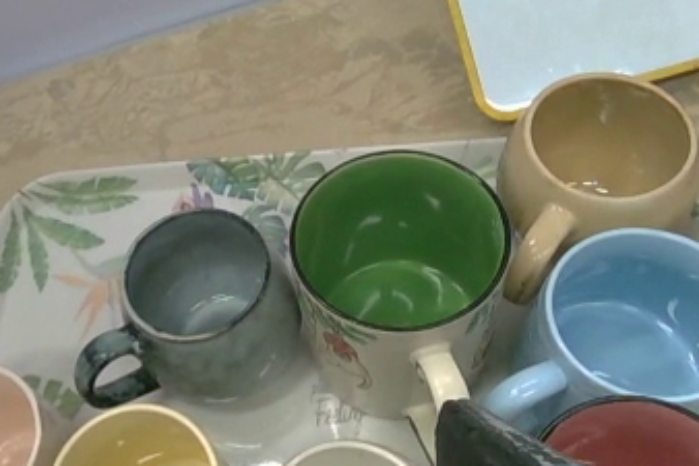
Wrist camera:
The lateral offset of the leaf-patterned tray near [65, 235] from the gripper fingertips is 10.9 centimeters to the left.
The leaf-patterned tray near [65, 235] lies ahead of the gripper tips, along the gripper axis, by 32.1 centimeters.
